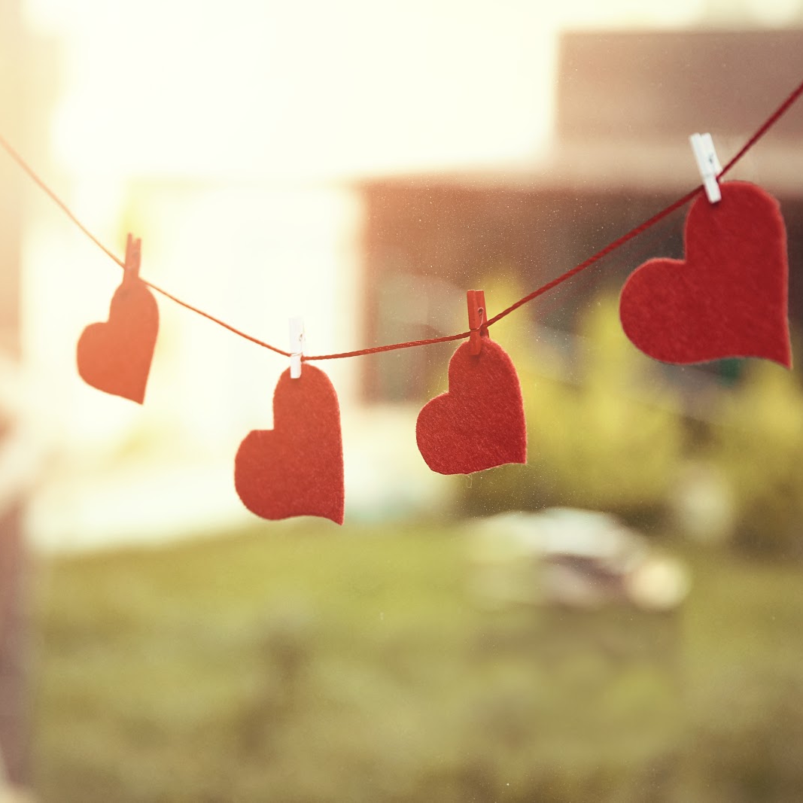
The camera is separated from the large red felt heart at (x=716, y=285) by 16 in.
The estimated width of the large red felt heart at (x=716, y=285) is 2 in.
